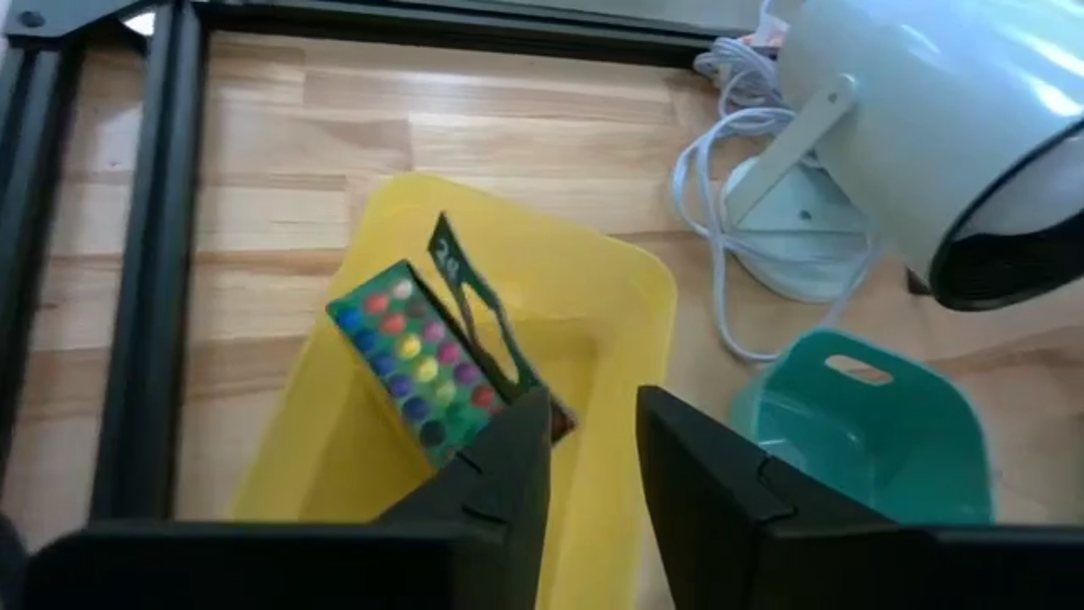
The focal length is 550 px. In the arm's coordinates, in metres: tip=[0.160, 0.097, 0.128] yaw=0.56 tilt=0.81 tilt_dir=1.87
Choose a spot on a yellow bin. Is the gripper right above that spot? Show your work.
Yellow bin: at (585, 288)
Going straight down, the gripper lands at: (486, 488)
Gap right in the image ≈ 0.040 m
Gap up in the image ≈ 0.090 m
Image right, in the arm's axes = (cos(yaw), sin(yaw)) = (cos(0.56), sin(0.56)) = (0.847, 0.531)
Image up, in the arm's axes = (-sin(yaw), cos(yaw)) = (-0.531, 0.847)
Move = gap right × image right + gap up × image up = 0.040 × (0.847, 0.531) + 0.090 × (-0.531, 0.847) = (-0.014, 0.097) m
Goal = tip + move = (0.160, 0.097) + (-0.014, 0.097) = (0.146, 0.194) m
Length of the move = √((-0.014)² + 0.097²) = 0.098 m
Lined up (within 0.02 m)? 0.098 ≥ 0.02, so no
